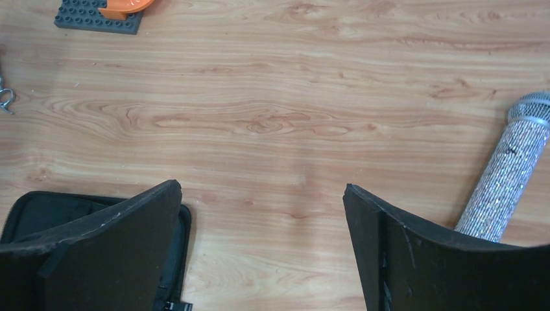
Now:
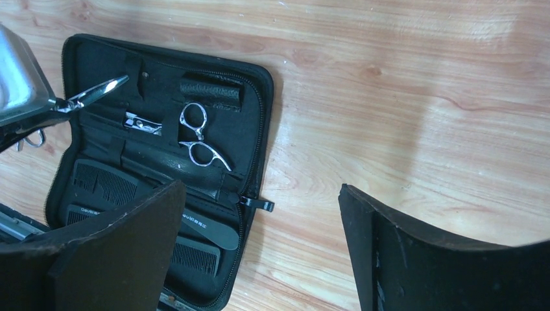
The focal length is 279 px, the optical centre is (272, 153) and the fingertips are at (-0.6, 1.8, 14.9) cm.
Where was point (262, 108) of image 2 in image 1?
[183, 231]
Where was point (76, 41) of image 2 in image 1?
[30, 196]
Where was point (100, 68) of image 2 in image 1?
[47, 215]
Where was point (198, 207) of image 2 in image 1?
out of view
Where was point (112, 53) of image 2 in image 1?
[63, 203]
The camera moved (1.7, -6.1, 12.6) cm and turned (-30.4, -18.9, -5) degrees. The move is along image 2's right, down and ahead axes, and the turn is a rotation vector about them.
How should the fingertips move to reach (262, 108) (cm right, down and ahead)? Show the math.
Same point in image 1: (183, 231)
Lens distortion: small
With the camera's turn undone = (183, 231) rotated by (30.4, 18.9, 5) degrees = (280, 74)
Parallax in y = 74 - 108 = -34 px
Pixels from centre = 74 - 153 = -79 px
Depth = (focal length * move down - pixels from centre * move ahead) / parallax = (279 * (-6.1) - (-79) * 12.6) / (-34) = (-1701.9 - (-995.4)) / (-34) = -706.5 / (-34) = 20.8 cm
Right of the camera = (x - centre x) * depth / focal length = (262 - 272) * 20.8 / 279 = -0.7 cm
Down from the camera = (y - centre y) * depth / focal length = (108 - 153) * 20.8 / 279 = -3.4 cm
From the fingertips = (right, down, depth) - fingertips = (-0.7, -3.4, 20.8) - (-0.6, 1.8, 14.9) = (-0.1, -5.2, 5.9) cm
Would the fingertips close on that exact spot? no
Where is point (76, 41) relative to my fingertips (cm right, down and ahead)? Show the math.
Same point in image 1: (30, 196)
Lens distortion: small
With the camera's turn undone = (30, 196) rotated by (30.4, 18.9, 5) degrees = (153, 32)
Parallax in x = 153 - 76 = 77 px
Pixels from centre = 153 - 272 = -119 px
Depth = (focal length * move right - pixels from centre * move ahead) / parallax = (279 * 1.7 - (-119) * 12.6) / 77 = (474.3 - (-1499.4)) / 77 = 1973.7 / 77 = 25.6 cm
Right of the camera: about -18.2 cm
Down from the camera: about -10.5 cm
From the fingertips = (right, down, depth) - fingertips = (-18.2, -10.5, 25.6) - (-0.6, 1.8, 14.9) = (-17.6, -12.3, 10.7) cm
Would the fingertips close on that exact spot? no
